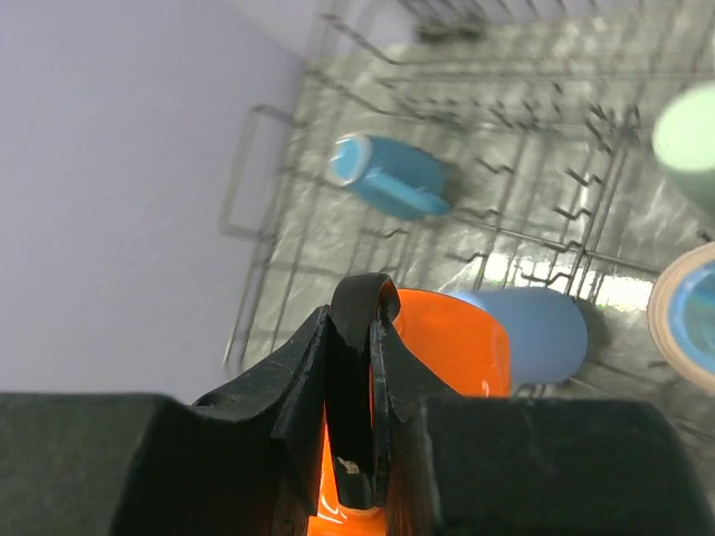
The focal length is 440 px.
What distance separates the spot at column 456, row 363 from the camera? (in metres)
Measured from the camera, the spot at column 456, row 363 is 0.163 m away.
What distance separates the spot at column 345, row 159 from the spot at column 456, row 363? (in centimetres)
distance from the spot at column 345, row 159 to the spot at column 456, row 363 is roughly 31.1 cm
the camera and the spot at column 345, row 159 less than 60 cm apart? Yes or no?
yes
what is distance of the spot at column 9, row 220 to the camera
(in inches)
Relative to the camera, the spot at column 9, row 220 sits at a depth of 19.1 in.
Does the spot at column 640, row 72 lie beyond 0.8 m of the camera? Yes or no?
no
